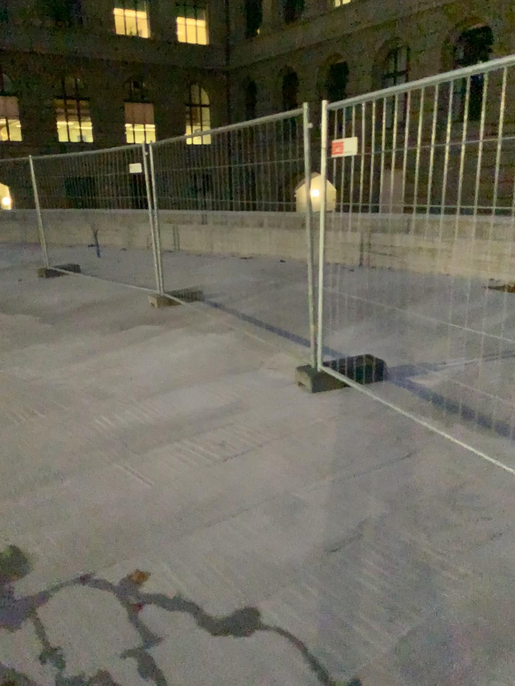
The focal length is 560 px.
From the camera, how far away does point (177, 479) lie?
2963 mm

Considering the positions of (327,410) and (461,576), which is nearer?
(461,576)

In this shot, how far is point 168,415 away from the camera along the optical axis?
3.78m

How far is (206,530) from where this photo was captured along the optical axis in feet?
8.25

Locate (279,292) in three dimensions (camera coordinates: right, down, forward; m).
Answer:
(0.18, -0.35, 4.60)

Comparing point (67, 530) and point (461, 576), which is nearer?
point (461, 576)

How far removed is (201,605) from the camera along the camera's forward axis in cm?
206

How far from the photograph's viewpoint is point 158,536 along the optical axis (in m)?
2.48

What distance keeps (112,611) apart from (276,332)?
9.81ft

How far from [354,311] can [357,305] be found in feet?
0.17

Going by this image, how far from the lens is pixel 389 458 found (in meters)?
3.11

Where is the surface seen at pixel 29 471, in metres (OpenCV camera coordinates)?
(-1.24, 0.74, 3.08)

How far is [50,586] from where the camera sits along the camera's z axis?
2178mm

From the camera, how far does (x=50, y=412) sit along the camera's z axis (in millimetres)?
3873

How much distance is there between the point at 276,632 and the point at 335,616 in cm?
22

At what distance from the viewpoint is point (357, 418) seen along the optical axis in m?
3.66

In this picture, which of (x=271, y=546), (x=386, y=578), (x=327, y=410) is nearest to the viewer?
(x=386, y=578)

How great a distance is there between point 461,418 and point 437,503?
3.58 ft

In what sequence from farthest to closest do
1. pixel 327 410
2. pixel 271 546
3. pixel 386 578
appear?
pixel 327 410 > pixel 271 546 > pixel 386 578

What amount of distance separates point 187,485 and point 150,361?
80.9 inches

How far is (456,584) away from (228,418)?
6.23ft

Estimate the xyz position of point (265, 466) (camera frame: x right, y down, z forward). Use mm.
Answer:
(50, 717, 3090)

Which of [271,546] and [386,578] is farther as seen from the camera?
[271,546]
